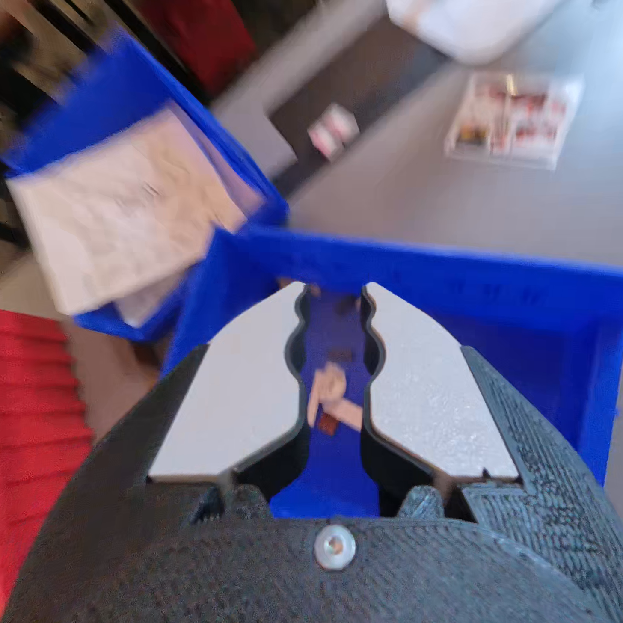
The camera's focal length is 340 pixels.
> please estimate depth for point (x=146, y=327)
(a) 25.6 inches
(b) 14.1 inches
b
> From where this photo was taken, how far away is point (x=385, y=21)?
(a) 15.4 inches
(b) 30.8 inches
a
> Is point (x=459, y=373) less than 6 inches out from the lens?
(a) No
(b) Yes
b
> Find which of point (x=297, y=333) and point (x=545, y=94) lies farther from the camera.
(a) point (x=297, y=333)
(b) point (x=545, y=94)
b
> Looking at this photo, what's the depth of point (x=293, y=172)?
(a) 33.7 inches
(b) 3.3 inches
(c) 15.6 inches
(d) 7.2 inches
c
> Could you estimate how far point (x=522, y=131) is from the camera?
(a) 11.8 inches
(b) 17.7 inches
a
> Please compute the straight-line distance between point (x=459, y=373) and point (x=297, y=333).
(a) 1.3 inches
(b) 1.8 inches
b
